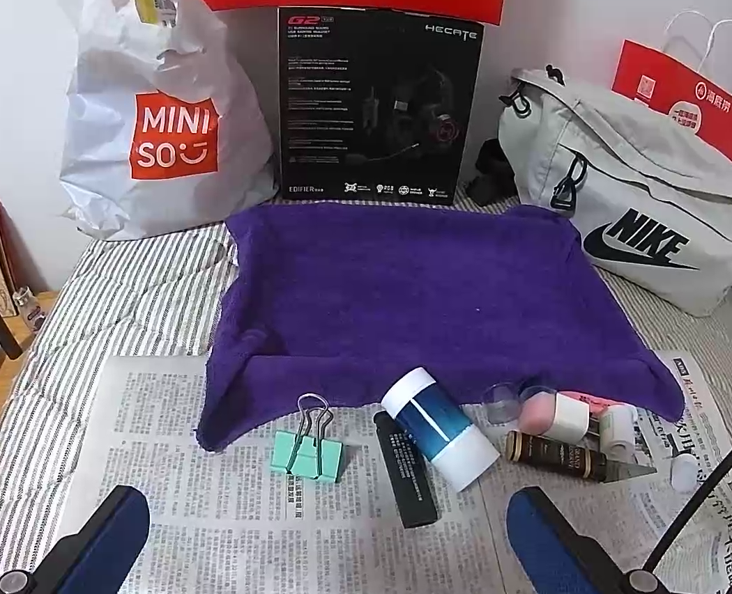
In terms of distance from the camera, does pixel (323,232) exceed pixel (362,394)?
Yes
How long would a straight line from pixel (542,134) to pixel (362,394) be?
34.6cm
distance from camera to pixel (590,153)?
40.4cm
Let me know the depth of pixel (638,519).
22.7cm
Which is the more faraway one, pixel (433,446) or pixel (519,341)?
Pixel (519,341)
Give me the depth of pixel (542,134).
42.0cm
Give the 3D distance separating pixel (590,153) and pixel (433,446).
36.4cm
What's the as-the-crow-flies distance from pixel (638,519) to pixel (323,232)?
37.3cm
